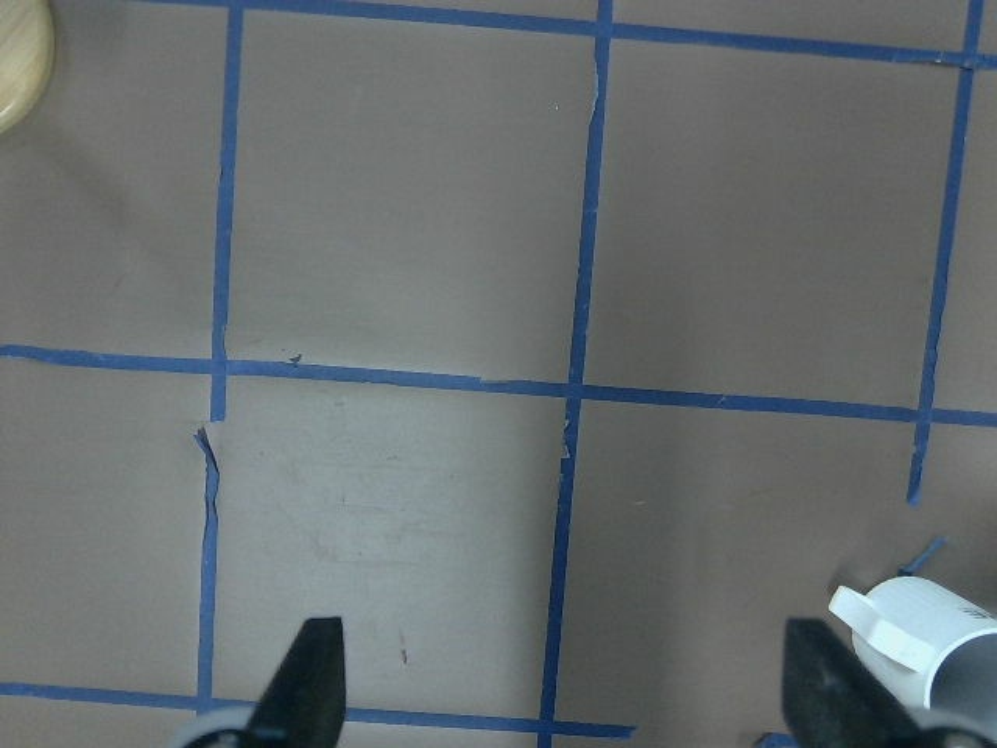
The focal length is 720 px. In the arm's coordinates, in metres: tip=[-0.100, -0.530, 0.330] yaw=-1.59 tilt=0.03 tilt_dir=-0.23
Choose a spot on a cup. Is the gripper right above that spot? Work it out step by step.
Cup: at (923, 638)
Spot straight below the gripper: (518, 426)
Error right in the picture: about 0.237 m
Error up in the picture: about -0.119 m
Picture right, in the arm's axes = (cos(yaw), sin(yaw)) = (cos(-1.59), sin(-1.59)) = (-0.019, -1.000)
Picture up, in the arm's axes = (-sin(yaw), cos(yaw)) = (1.000, -0.019)
Move = error right * picture right + error up * picture up = 0.237 * (-0.019, -1.000) + (-0.119) * (1.000, -0.019) = (-0.124, -0.235) m
Goal = tip + move = (-0.100, -0.530) + (-0.124, -0.235) = (-0.224, -0.765) m
Length of the move = sqrt((-0.124)^2 + (-0.235)^2) = 0.266 m
Lined up (within 0.02 m)? 0.266 >= 0.02, so no
